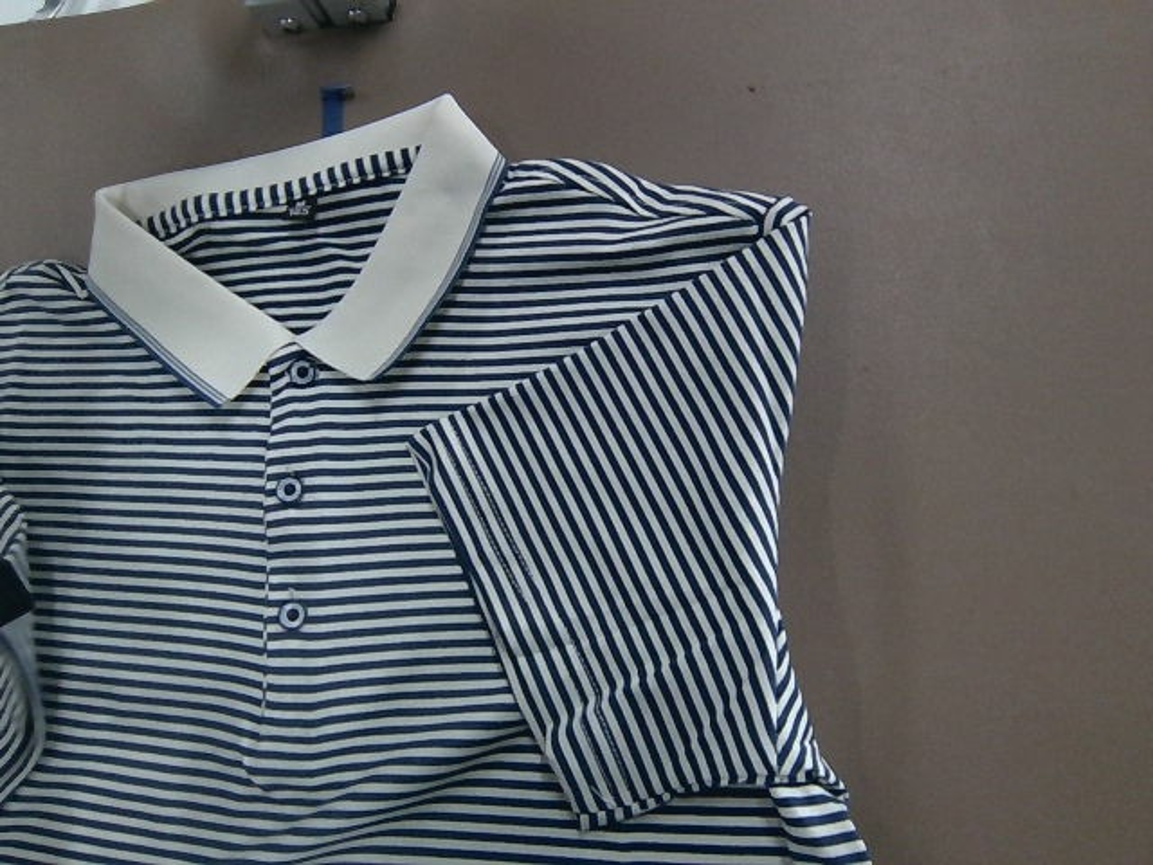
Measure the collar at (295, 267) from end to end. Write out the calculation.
Physical span ≈ 16.5 cm
Endpoints: (116, 316), (479, 217)
Apparent span = √((479 − 116)² + (316 − 217)²) = 376 px
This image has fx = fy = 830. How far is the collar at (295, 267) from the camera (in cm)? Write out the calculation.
Distance = focal length × physical span / apparent span = 830 × 16.5 / 376 = 36.4 cm
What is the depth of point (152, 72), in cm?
39.9
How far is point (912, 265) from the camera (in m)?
0.323
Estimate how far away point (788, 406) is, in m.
0.310
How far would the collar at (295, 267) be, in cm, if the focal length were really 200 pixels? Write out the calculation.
Distance = focal length × physical span / apparent span = 200 × 16.5 / 376 = 8.8 cm
